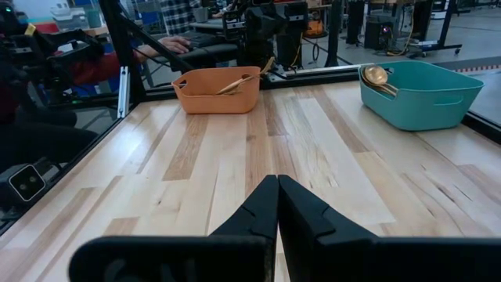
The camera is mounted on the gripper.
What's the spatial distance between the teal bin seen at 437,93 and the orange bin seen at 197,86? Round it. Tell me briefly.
It's about 55 centimetres.
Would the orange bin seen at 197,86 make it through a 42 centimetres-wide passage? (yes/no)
yes
